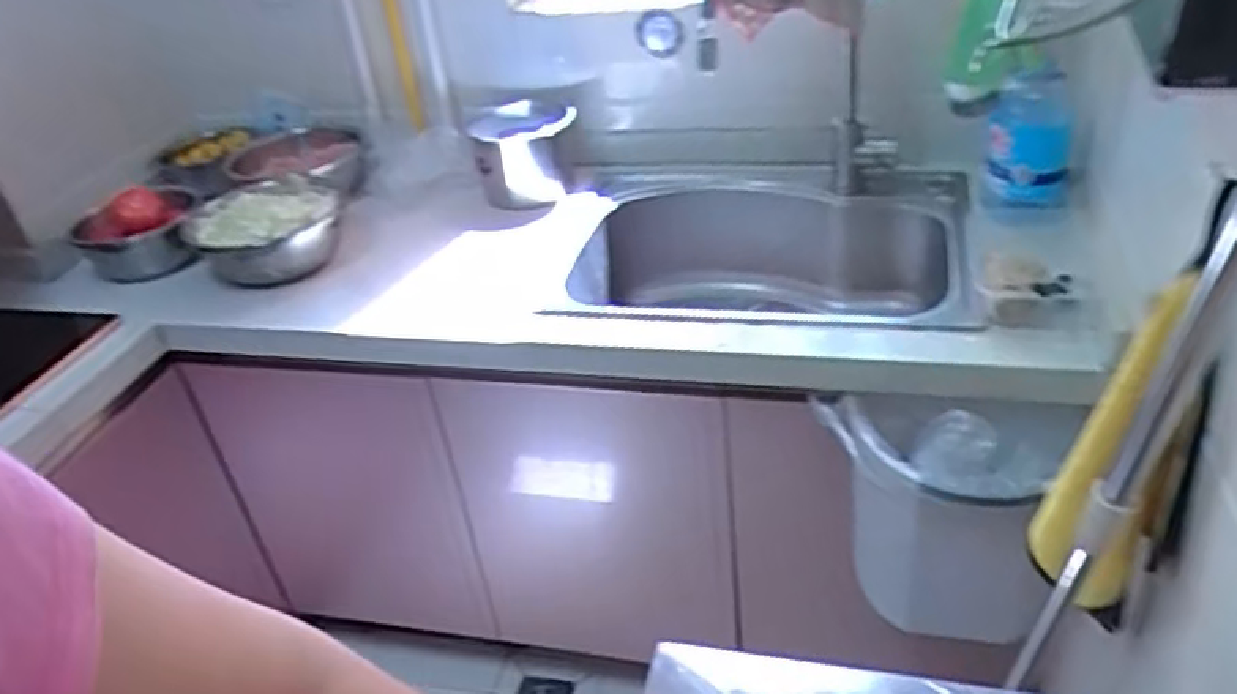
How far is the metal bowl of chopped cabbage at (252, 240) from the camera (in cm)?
134.6
